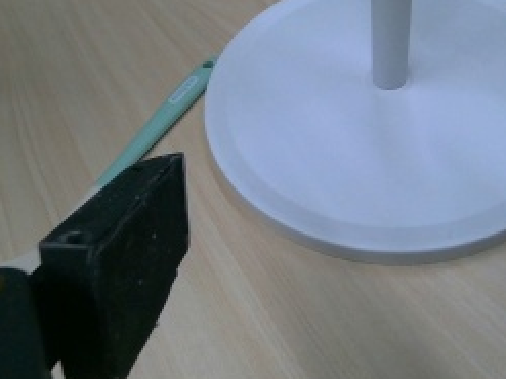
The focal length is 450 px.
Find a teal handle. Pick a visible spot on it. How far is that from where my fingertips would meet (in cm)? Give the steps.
Where the fingertips would meet: pixel (350, 169), depth ≈ 11.2 cm
Teal handle: pixel (187, 93), depth ≈ 26.4 cm
Forward = object depth - fingertip depth = 26.4 - 11.2 = 15.2 cm
Right of the fingertips ≈ -8.4 cm
Down from the fingertips ≈ -3.6 cm
Straight-line distance = √(forward² + right² + down²) = √(15.2² + (-8.4)² + (-3.6)²) = 17.7 cm
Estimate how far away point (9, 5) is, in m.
0.359
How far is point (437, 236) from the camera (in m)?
0.189
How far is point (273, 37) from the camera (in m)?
0.282
